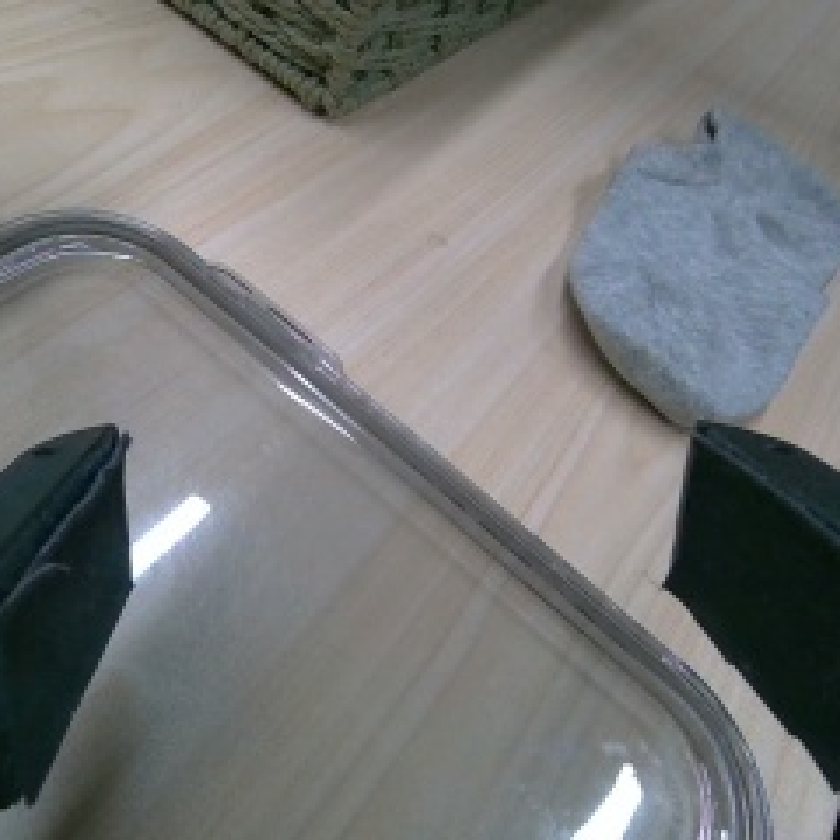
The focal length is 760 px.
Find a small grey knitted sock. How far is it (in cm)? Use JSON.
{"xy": [719, 239], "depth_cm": 24.6}
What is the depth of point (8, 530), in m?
0.069
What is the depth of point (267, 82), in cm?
23.5
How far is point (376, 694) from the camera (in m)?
0.141
